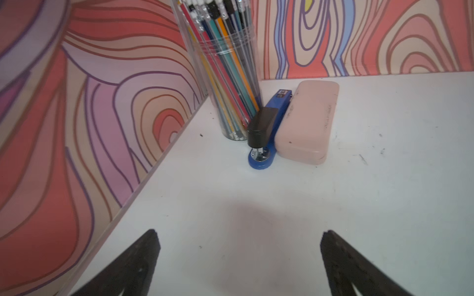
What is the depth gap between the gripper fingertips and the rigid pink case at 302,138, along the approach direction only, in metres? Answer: 0.139 metres
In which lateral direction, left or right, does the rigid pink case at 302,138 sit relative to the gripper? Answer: right
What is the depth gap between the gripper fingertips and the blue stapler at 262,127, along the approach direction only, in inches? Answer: 5.3 inches
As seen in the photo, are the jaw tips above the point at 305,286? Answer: yes
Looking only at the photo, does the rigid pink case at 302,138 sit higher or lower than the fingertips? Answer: higher
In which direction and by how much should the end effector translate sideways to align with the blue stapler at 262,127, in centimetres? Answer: right by 3.1 centimetres
